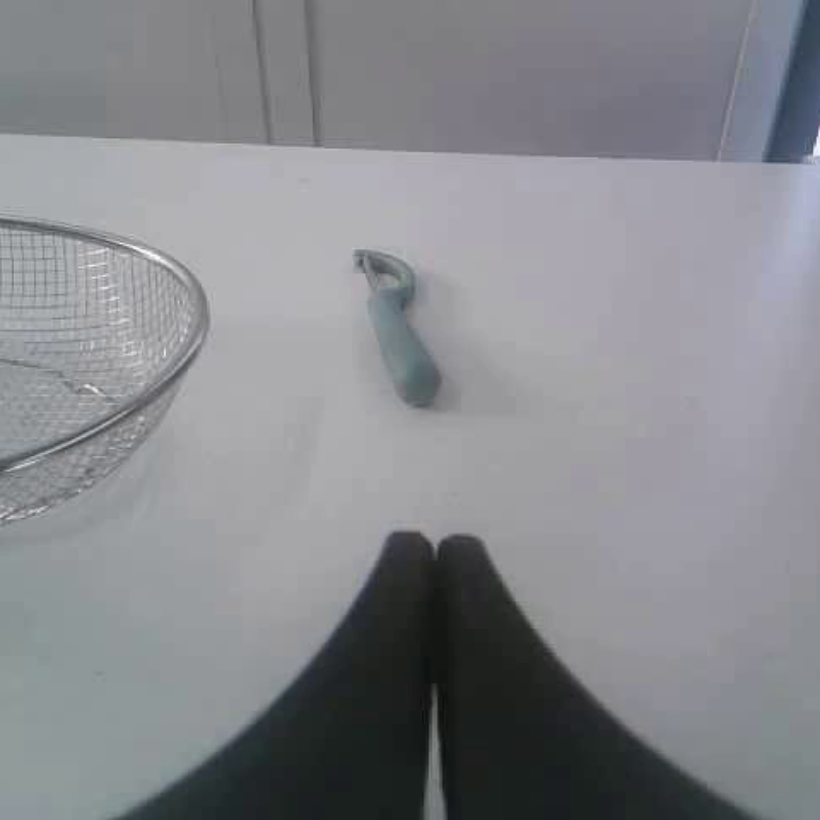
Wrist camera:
Q1. What's the left-right separation from the fingertips to the peeler seen at 398,333, in millimeters? Answer in a sentence.
A1. Laterally, the peeler seen at 398,333 lies away from the gripper tips by 16 millimeters to the left.

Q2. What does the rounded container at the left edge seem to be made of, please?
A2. It seems to be made of metal wire mesh.

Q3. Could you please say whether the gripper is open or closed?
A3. The gripper appears to be closed, with its two dark finger tips together.

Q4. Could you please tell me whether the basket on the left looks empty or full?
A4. The part of the basket in view looks empty.

Q5. how far do I still have to push forward to be even with the peeler seen at 398,333
Measure in millimeters. Answer in a sentence.
A5. The fingertips would come level with the peeler seen at 398,333 after a forward move of 329 millimeters.

